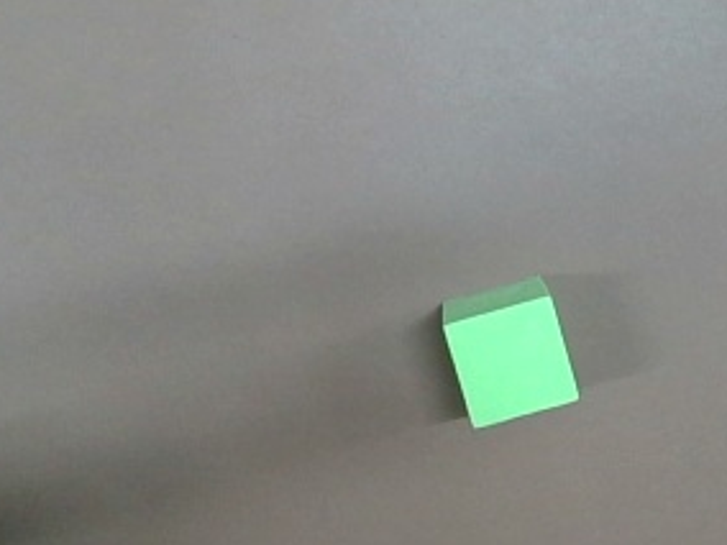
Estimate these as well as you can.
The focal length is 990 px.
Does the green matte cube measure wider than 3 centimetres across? Yes.
